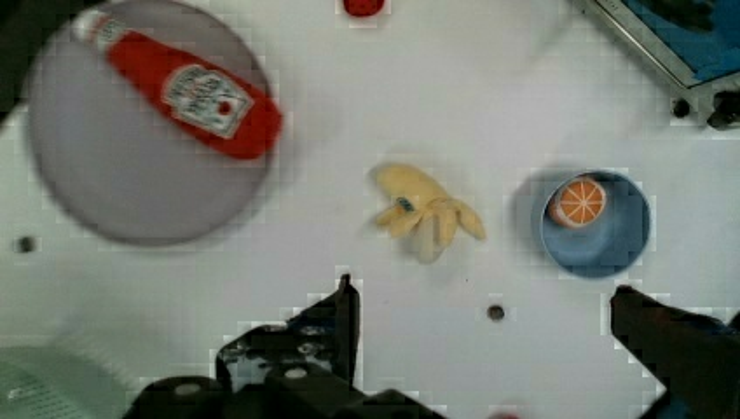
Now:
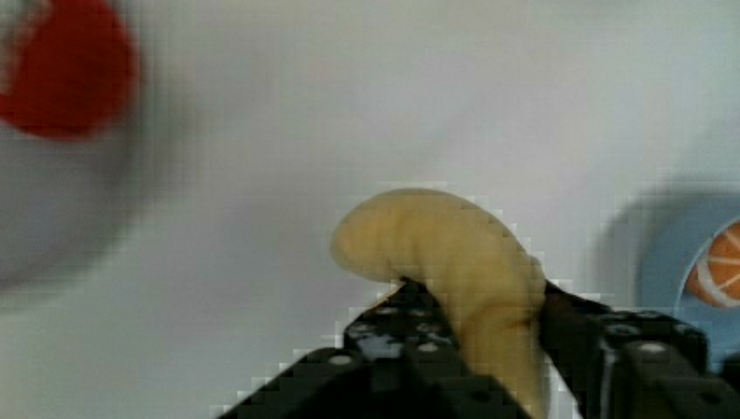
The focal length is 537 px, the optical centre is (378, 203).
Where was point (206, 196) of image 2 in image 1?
[277, 218]
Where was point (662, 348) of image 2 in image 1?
on the gripper
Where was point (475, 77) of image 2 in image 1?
[406, 153]
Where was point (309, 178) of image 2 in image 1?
[327, 207]
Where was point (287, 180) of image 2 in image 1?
[316, 209]
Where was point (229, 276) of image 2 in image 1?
[290, 257]
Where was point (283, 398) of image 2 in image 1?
on the gripper
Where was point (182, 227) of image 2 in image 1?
[266, 234]
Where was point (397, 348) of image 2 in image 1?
on the gripper
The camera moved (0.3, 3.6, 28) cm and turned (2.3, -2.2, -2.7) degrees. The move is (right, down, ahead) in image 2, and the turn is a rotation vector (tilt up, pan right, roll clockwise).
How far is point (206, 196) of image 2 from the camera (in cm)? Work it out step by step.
Same point in image 1: (277, 218)
Lens distortion: small
With the camera's turn undone = (277, 218) rotated by (-2.3, 2.2, 2.7) degrees = (297, 235)
Parallax in x = 297 - 206 = 91 px
Pixels from centre = 297 - 378 = -81 px
Depth = (focal length * move right - pixels from centre * move ahead) / parallax = (537 * 0.3 - (-81) * 28) / 91 = (161.1 - (-2268)) / 91 = 2429.1 / 91 = 26.7 cm
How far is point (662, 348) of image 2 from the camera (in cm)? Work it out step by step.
Same point in image 1: it moves with the camera, so can't triangulate
Depth ≈ 11.3 cm
